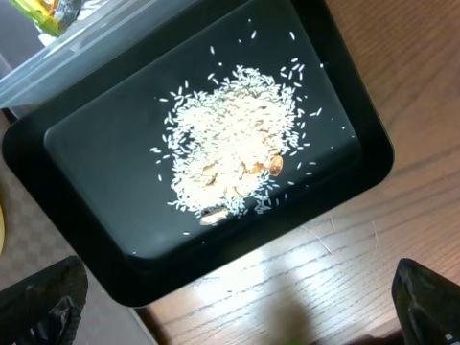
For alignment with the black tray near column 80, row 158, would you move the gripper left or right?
Left.
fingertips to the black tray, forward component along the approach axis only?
About 18.8 centimeters.
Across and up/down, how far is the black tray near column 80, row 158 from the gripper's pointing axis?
14.3 centimeters left, 3.5 centimeters down.
